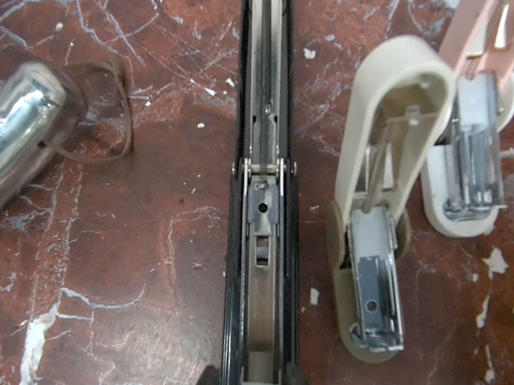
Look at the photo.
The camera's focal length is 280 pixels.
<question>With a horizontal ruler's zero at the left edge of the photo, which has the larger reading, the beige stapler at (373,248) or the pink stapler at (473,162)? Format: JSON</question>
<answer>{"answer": "the pink stapler"}</answer>
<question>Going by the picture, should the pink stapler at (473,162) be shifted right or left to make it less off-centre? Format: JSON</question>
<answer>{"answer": "left"}</answer>
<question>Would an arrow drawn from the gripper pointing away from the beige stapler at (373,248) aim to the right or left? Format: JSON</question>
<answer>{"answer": "left"}</answer>
